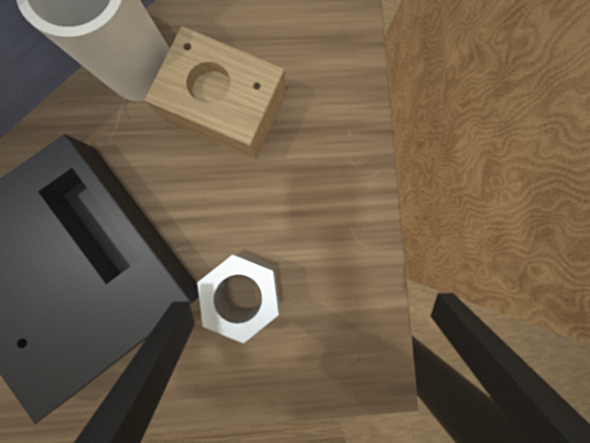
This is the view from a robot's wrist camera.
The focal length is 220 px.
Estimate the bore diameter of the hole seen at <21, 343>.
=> approx. 0.5 cm
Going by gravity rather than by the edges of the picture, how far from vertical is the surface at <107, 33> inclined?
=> approx. 1°
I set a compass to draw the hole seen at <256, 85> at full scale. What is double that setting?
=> approx. 0.4 cm
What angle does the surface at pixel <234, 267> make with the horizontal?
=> approx. 0°
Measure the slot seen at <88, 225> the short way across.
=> approx. 2.1 cm
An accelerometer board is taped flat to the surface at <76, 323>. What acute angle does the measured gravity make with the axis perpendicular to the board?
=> approx. 0°
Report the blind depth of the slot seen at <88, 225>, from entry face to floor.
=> approx. 1.3 cm
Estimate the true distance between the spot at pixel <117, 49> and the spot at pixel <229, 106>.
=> approx. 5.5 cm
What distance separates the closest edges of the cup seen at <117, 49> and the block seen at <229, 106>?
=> approx. 0.8 cm
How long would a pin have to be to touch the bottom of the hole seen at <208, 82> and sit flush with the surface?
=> approx. 0.7 cm
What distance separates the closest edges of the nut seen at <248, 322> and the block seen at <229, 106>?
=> approx. 5.8 cm
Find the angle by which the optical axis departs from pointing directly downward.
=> approx. 4°
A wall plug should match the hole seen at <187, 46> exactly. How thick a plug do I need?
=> approx. 0.4 cm
